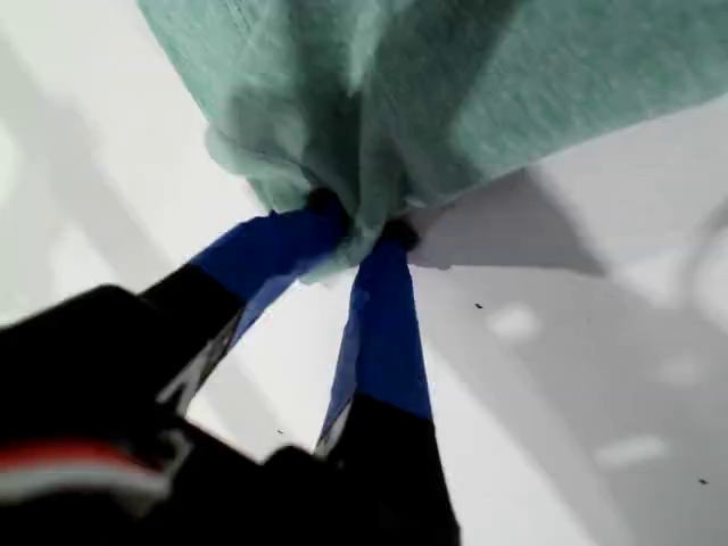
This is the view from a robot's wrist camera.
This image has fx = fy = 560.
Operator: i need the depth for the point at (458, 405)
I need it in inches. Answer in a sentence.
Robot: In this image, the depth of the point at (458, 405) is roughly 6.6 inches.
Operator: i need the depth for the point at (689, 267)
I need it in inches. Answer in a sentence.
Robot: In this image, the depth of the point at (689, 267) is roughly 4.6 inches.
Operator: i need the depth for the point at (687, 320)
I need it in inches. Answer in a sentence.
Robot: In this image, the depth of the point at (687, 320) is roughly 4.8 inches.
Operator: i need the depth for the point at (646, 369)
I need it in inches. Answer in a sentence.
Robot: In this image, the depth of the point at (646, 369) is roughly 5.2 inches.
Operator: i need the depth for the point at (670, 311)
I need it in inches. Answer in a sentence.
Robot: In this image, the depth of the point at (670, 311) is roughly 4.8 inches.
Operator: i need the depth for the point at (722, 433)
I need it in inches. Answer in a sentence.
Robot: In this image, the depth of the point at (722, 433) is roughly 5.2 inches.
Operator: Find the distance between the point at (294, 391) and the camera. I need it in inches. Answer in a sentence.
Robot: The point at (294, 391) is at a depth of 8.0 inches.
